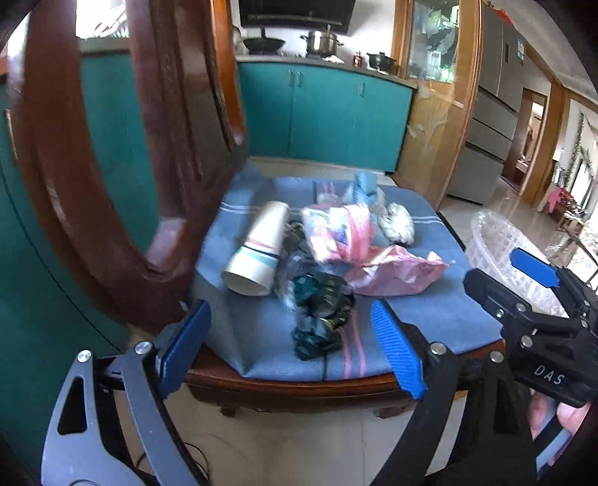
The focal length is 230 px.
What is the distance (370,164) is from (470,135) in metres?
0.878

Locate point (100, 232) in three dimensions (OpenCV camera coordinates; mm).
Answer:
(-94, -4, 85)

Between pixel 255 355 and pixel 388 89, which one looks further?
pixel 388 89

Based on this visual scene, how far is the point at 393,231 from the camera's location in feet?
0.983

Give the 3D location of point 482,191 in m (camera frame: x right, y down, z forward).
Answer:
(1.707, -0.438, 1.461)

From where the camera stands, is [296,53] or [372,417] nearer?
[372,417]

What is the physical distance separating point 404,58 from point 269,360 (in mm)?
2147

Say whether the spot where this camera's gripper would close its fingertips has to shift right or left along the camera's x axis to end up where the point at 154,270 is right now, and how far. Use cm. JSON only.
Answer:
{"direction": "left", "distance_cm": 9.0}

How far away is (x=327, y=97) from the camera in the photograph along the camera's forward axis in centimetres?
129.5

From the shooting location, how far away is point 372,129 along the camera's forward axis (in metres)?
1.422

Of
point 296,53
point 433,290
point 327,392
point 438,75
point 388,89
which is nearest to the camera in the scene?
point 327,392

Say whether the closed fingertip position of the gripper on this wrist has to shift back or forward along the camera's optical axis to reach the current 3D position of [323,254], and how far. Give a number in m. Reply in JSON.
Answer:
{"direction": "forward", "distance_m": 0.061}

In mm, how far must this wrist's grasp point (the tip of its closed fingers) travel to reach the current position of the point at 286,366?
84

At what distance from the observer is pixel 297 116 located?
1.394 metres

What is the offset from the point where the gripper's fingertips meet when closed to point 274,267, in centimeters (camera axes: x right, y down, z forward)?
(-1.5, -0.9, 9.4)

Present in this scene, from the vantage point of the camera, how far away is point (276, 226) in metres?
0.232

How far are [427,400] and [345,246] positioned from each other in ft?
0.523

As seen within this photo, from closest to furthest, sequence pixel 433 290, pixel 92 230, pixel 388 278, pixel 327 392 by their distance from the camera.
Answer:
pixel 92 230, pixel 327 392, pixel 388 278, pixel 433 290

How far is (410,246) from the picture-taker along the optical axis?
1.066 ft

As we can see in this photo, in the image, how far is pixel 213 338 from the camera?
0.177 metres

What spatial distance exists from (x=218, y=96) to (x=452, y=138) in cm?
121.3

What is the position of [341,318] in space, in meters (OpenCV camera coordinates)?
(0.045, 0.068, 0.189)

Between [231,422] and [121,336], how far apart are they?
38.4 cm

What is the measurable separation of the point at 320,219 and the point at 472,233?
296mm

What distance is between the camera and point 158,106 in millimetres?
139

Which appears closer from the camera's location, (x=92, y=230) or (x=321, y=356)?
(x=92, y=230)

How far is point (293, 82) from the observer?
1235 millimetres
